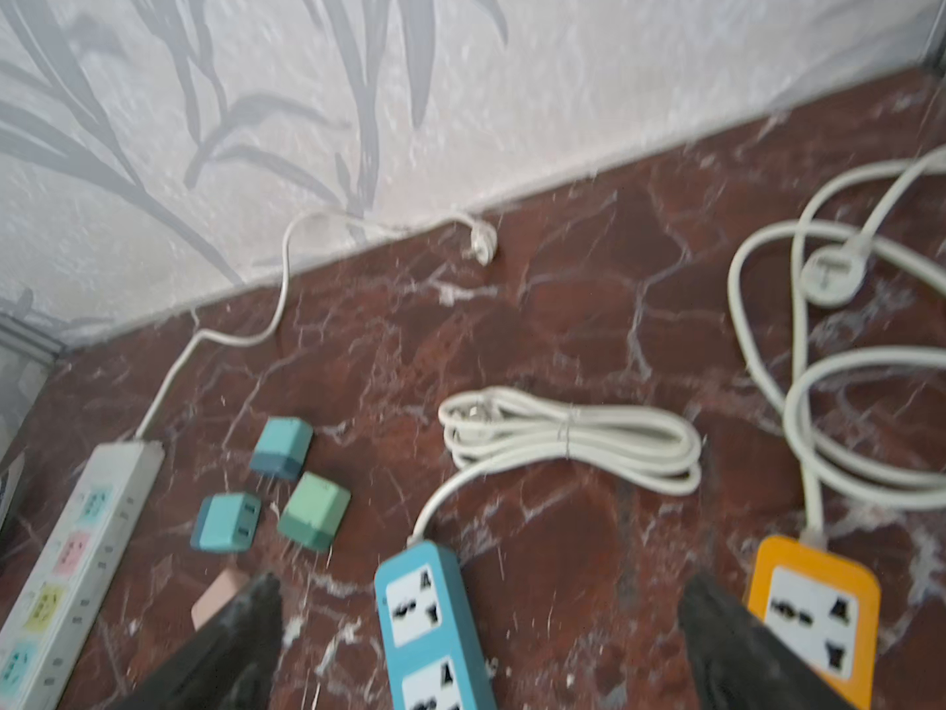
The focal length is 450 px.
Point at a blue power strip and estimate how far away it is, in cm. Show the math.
Position in the image: (442, 690)
Edges: (384, 650), (476, 634)
Size in pixels = √((476 - 384)² + (650 - 634)²) = 93 px
Actual size ≈ 5.7 cm
Depth = focal length × actual size / size in pixels = 450 × 5.7 / 93 = 27.6 cm
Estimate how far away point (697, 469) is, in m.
0.282
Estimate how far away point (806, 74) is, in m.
0.425
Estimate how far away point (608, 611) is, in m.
0.270
